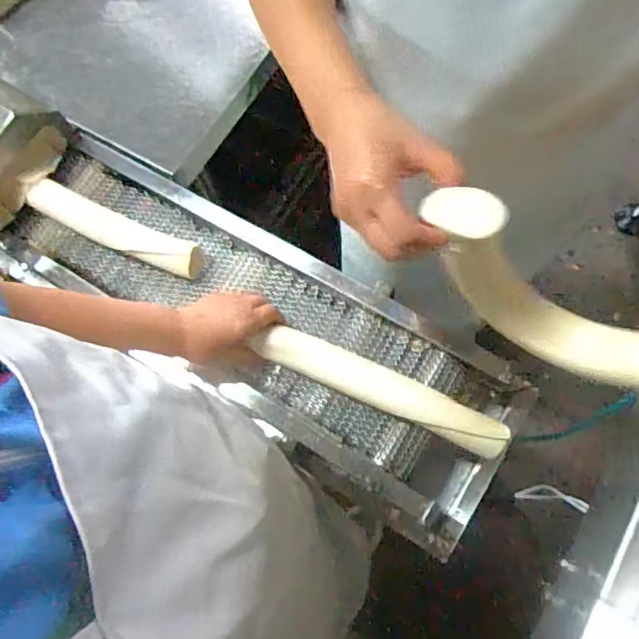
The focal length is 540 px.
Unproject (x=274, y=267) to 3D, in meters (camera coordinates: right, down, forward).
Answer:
(-0.060, -0.070, 0.725)

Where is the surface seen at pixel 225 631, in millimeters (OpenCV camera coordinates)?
(-48, 159, 277)

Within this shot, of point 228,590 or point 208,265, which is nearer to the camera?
point 228,590

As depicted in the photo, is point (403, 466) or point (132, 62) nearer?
point (403, 466)

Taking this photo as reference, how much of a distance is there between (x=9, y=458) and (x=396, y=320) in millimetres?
517

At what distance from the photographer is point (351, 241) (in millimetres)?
741

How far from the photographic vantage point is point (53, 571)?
0.22 meters

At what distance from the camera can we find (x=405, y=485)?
64.0 cm

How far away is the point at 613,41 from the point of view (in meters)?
0.44

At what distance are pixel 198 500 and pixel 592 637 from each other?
434mm

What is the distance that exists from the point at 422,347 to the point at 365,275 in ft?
0.48

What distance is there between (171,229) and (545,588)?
655 mm

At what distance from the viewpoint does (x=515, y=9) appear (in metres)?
0.41

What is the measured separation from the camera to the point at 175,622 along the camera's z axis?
253mm

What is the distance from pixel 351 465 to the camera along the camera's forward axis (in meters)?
0.66

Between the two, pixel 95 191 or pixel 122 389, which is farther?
pixel 95 191

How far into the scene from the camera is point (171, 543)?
281 millimetres

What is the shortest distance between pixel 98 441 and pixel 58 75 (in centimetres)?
82.2

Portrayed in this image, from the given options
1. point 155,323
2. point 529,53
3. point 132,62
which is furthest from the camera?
point 132,62

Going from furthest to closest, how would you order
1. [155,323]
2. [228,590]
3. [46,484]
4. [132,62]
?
[132,62] > [155,323] > [228,590] > [46,484]

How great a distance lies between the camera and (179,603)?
26.3cm

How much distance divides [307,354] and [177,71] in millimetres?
551

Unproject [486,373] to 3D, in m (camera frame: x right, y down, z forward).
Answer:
(0.202, 0.065, 0.656)
